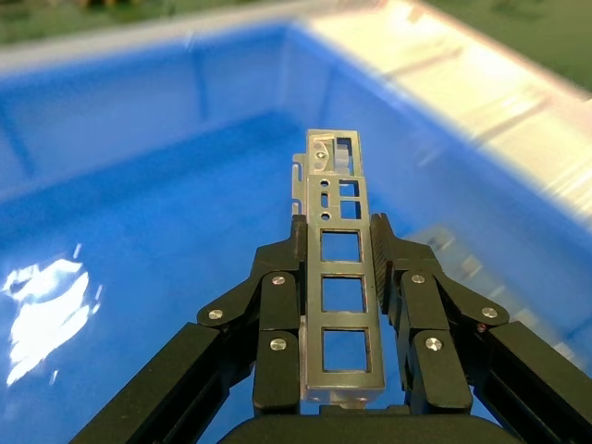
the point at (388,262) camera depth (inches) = 5.3
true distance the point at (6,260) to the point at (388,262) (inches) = 9.0
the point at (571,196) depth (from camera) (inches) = 13.6
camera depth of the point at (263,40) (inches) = 12.2
